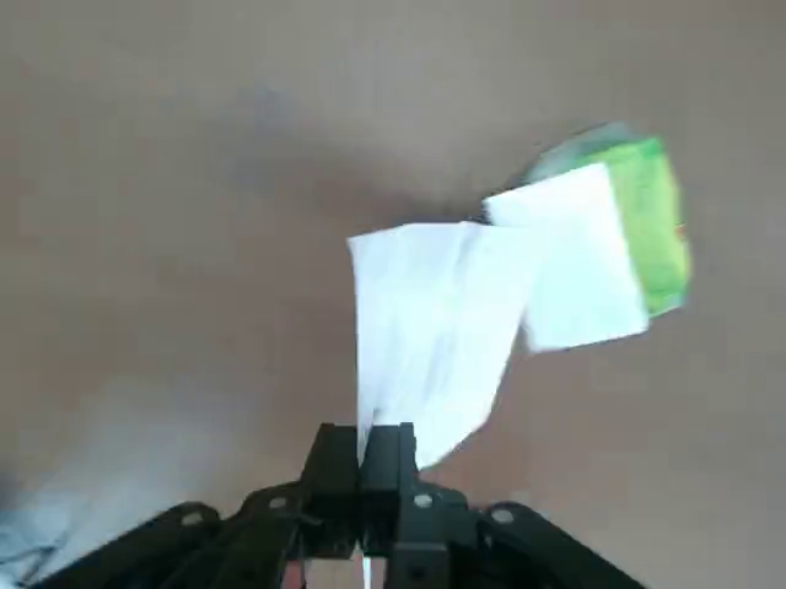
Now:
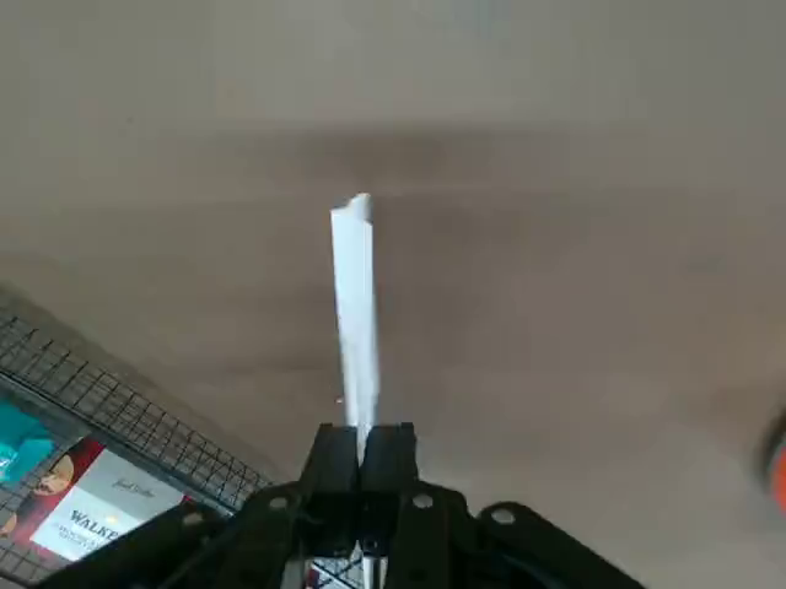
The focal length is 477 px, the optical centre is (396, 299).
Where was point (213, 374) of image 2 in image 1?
out of view
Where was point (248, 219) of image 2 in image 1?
[32, 248]
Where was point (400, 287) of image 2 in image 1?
[139, 340]
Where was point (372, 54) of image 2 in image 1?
[157, 177]
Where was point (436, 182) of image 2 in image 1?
[183, 276]
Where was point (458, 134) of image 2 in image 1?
[206, 251]
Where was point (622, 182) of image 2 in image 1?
[315, 325]
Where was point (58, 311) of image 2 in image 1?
out of view
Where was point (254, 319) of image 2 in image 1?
[14, 322]
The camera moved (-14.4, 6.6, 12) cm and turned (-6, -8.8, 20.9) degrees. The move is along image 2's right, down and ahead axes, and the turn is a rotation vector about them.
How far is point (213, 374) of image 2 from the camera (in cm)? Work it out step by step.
Same point in image 1: out of view, so can't triangulate
Estimated depth ~ 35.7 cm
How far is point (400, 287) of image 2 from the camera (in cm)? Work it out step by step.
Same point in image 1: (139, 340)
Lens distortion: small
Corrected for the turn = (139, 340) rotated by (6, 8.8, -20.9) degrees = (248, 360)
Disparity in x = 248 - 400 = -152 px
Pixels from centre = 248 - 396 = -148 px
Depth = (focal length * move right - pixels from centre * move ahead) / disparity = (477 * (-14.4) - (-148) * 12) / (-152) = (-6868.8 - (-1776)) / (-152) = -5092.8 / (-152) = 33.5 cm
